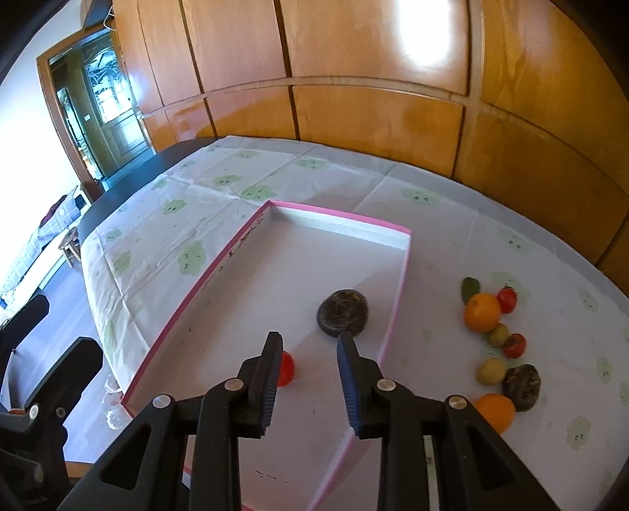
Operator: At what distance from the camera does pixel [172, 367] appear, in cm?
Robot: 20.5 centimeters
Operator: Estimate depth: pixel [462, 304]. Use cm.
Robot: 22.2 centimeters
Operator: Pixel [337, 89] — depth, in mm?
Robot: 383 millimeters
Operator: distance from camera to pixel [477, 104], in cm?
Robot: 24.8 centimeters
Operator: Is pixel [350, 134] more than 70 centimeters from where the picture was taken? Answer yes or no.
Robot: no
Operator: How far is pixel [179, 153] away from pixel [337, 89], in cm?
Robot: 57.1 centimeters
